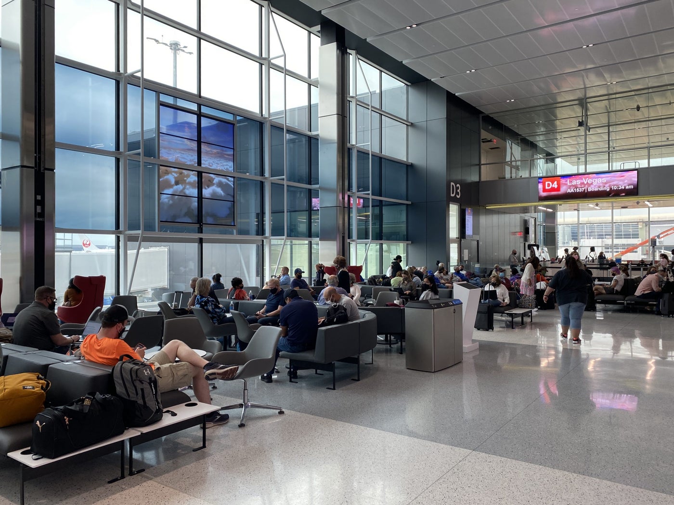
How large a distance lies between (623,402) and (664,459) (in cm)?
154

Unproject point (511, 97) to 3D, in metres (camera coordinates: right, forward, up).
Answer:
(6.77, 18.94, 6.00)

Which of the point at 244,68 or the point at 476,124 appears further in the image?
the point at 476,124

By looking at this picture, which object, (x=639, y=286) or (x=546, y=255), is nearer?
(x=639, y=286)

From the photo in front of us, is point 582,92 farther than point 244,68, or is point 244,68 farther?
point 582,92

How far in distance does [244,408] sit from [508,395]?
9.57 feet

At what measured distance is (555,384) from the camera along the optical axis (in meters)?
5.93

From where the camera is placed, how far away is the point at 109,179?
9961 mm

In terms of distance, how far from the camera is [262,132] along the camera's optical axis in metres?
13.4

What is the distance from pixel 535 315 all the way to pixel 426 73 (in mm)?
8544

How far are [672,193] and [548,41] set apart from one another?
24.6ft

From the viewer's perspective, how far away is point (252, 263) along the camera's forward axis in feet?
43.4

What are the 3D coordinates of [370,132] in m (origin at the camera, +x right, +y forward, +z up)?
(1.20, 17.31, 4.25)

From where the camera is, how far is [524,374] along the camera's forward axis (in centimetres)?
645

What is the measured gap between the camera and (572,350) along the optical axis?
7.98 metres

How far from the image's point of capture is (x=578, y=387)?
5.79 metres

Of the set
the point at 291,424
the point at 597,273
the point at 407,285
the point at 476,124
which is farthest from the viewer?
the point at 476,124

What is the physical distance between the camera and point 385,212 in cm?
1900

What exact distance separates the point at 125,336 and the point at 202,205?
6.11m

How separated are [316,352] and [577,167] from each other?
16.6 meters

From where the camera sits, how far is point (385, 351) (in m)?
8.11

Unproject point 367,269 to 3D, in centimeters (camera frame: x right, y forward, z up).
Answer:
(109, 1769, -62)

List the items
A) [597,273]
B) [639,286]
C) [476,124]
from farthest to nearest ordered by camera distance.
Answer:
1. [476,124]
2. [597,273]
3. [639,286]
